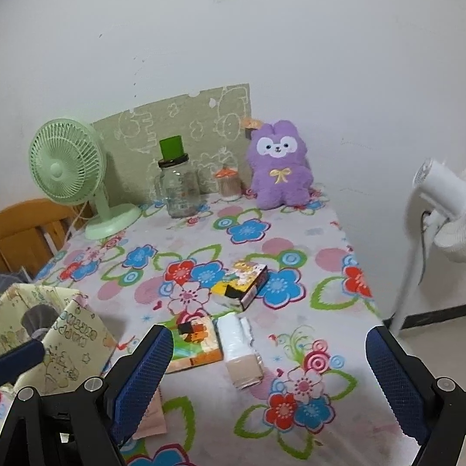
If I exchange the positions of the purple plush and the green fan, which way does the purple plush travel in this photo, left or right? Answer: left
Turn the picture a quarter turn clockwise: would the green fan be below or above the purple plush? Answer: above
